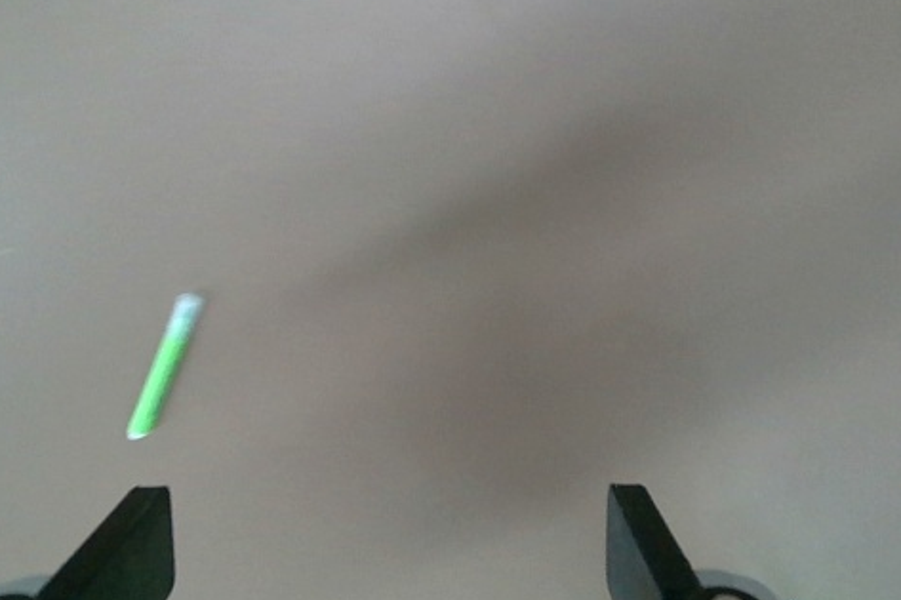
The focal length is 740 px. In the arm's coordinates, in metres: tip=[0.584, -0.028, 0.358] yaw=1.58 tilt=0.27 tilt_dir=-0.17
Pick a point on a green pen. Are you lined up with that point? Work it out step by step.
Green pen: pixel (180, 326)
Spot straight below the gripper: (446, 131)
Offset right in the picture ≈ -0.201 m
Offset up in the picture ≈ -0.145 m
Picture right, in the arm's axes = (cos(yaw), sin(yaw)) = (cos(1.58), sin(1.58)) = (-0.009, 1.000)
Picture up, in the arm's axes = (-sin(yaw), cos(yaw)) = (-1.000, -0.009)
Move = offset right × picture right + offset up × picture up = -0.201 × (-0.009, 1.000) + (-0.145) × (-1.000, -0.009) = (0.147, -0.200) m
Goal = tip + move = (0.584, -0.028) + (0.147, -0.200) = (0.731, -0.228) m
Distance to move = √(0.147² + (-0.200)²) = 0.248 m
Lined up (within 0.02 m)? 0.248 ≥ 0.02, so no
